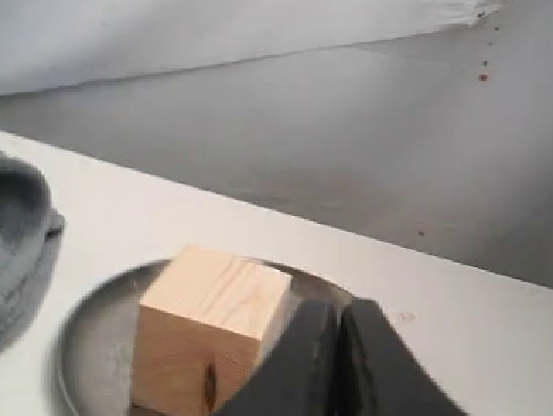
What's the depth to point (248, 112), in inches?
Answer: 40.8 inches.
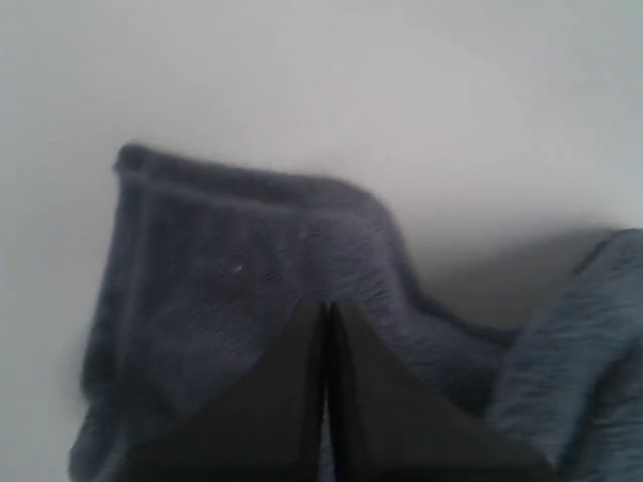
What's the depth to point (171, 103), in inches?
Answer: 11.1 inches.
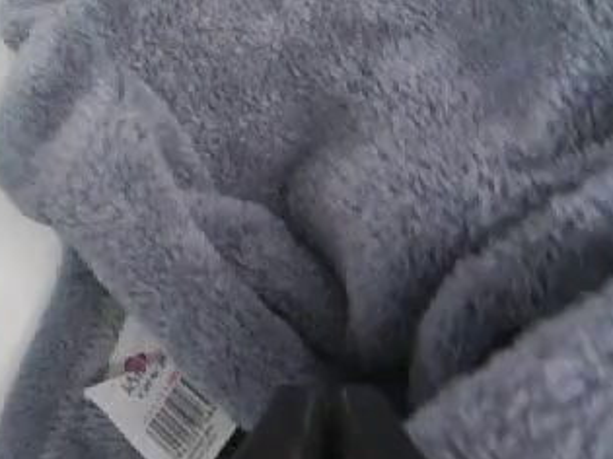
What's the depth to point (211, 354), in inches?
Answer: 8.2 inches.
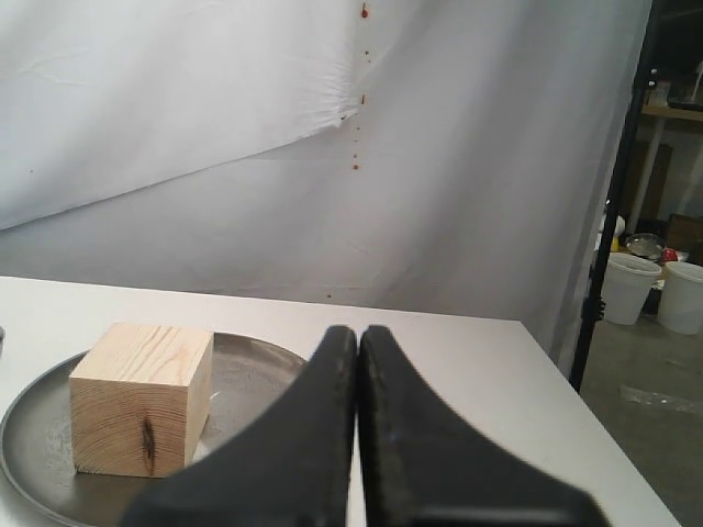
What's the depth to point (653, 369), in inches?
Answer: 92.5 inches.
